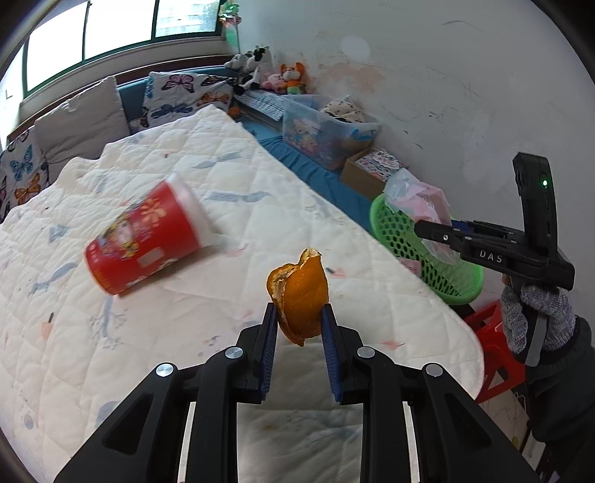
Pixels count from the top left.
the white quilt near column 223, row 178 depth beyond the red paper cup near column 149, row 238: 15.8 centimeters
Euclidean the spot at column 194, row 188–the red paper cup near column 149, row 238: 15.7 centimeters
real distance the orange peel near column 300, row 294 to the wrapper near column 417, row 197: 16.8 centimeters
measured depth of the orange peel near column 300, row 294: 11.8 centimeters
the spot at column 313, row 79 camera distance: 107.7 centimeters
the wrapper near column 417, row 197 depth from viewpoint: 20.5 centimeters
